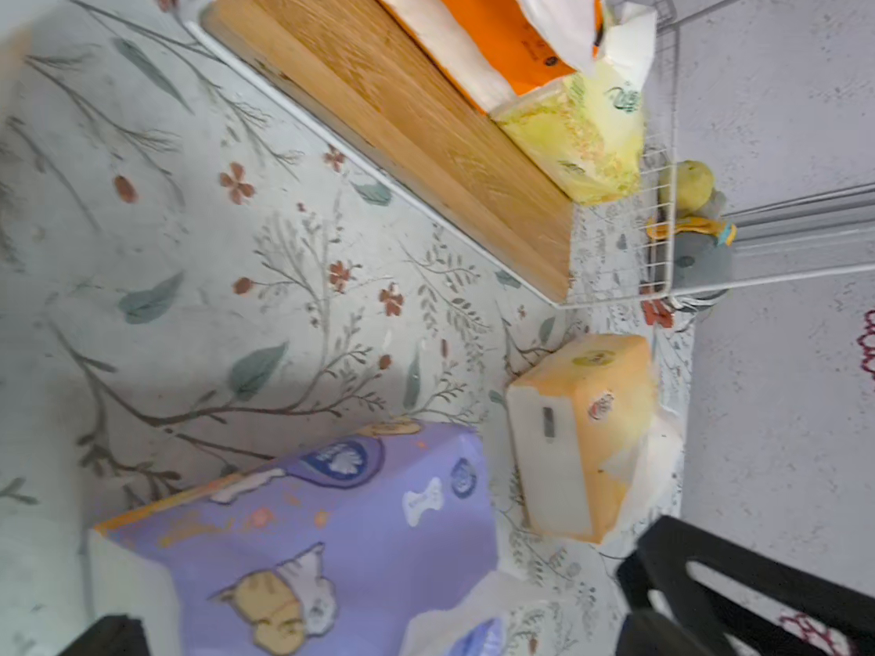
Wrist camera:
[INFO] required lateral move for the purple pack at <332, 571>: Left.
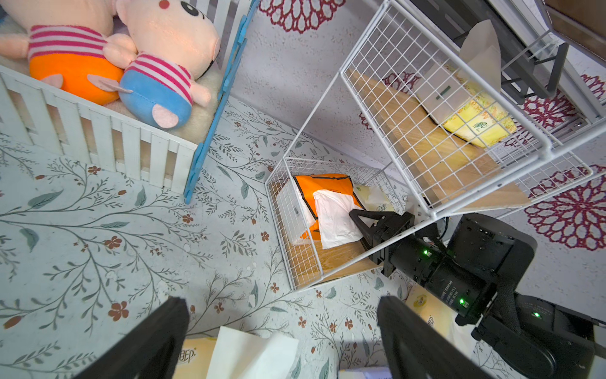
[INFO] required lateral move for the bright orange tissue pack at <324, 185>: Right.
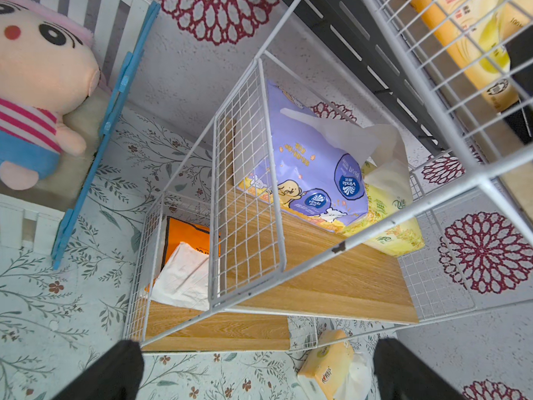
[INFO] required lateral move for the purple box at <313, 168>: Right.
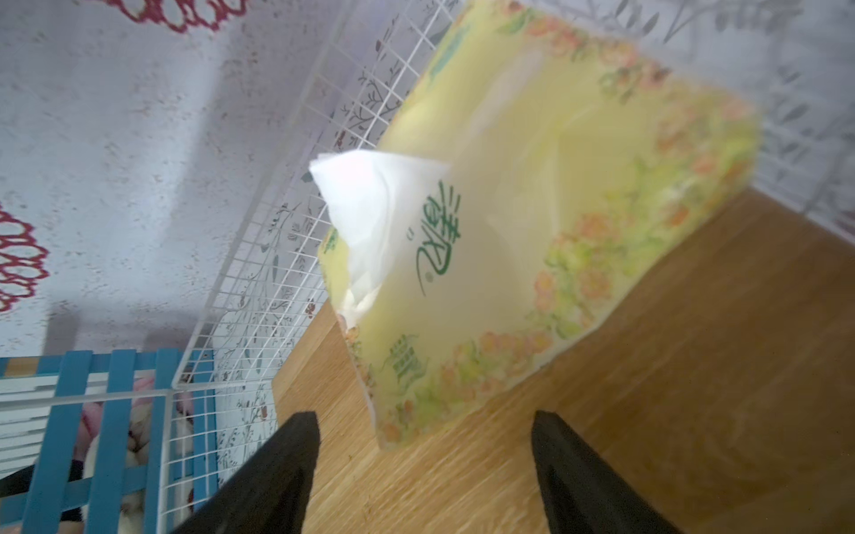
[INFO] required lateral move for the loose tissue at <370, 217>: Left.
